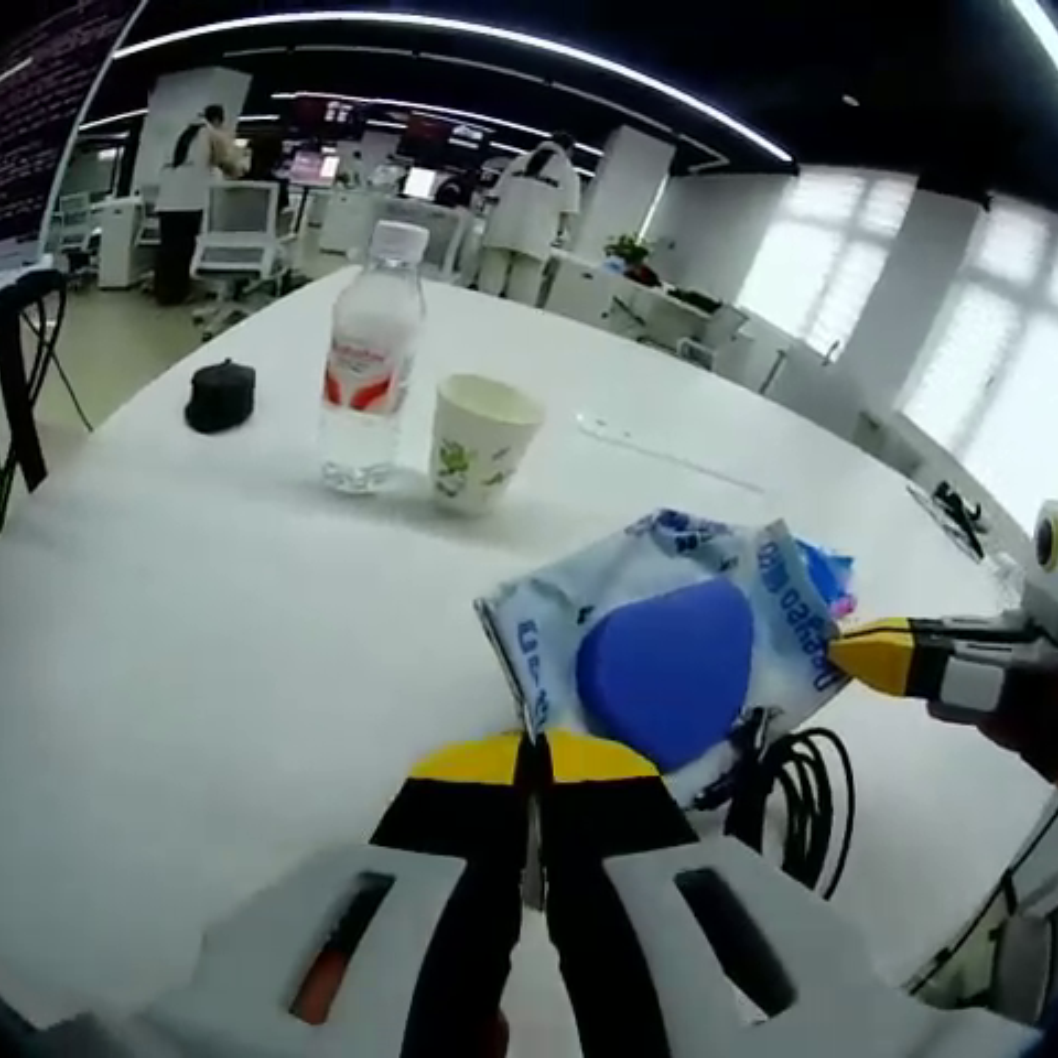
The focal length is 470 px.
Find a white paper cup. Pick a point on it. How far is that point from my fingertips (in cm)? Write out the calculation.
Where the fingertips would meet: pixel (524, 705), depth ~ 12.4 cm
White paper cup: pixel (486, 419), depth ~ 27.3 cm
Forward = object depth - fingertip depth = 27.3 - 12.4 = 14.9 cm
Right of the fingertips ~ -2.6 cm
Down from the fingertips ~ -11.4 cm
Straight-line distance = sqrt(forward**2 + right**2 + down**2) = sqrt(14.9**2 + (-2.6)**2 + (-11.4)**2) = 18.9 cm
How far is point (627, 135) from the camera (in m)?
4.343
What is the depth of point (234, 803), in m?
0.135
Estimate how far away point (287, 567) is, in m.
0.239
